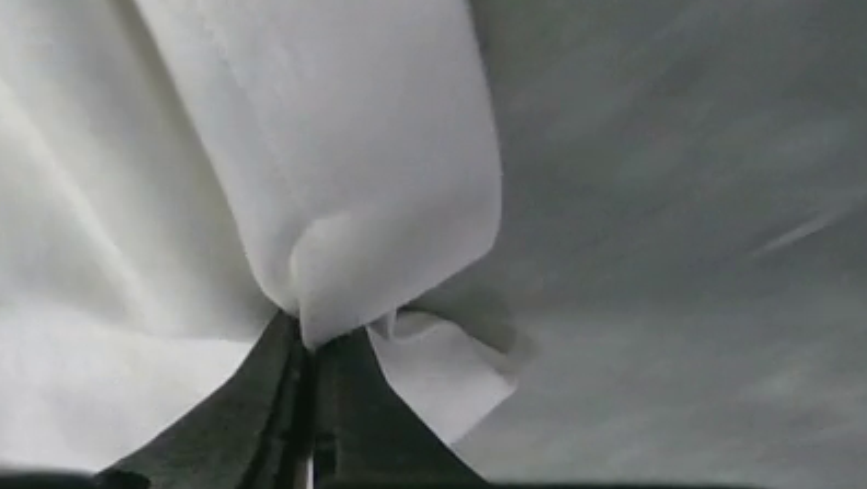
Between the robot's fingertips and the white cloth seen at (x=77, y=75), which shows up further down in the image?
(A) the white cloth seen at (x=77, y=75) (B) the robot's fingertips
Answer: B
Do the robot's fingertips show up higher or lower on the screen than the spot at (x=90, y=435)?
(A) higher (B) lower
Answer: A
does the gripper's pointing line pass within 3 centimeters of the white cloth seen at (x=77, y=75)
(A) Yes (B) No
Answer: B
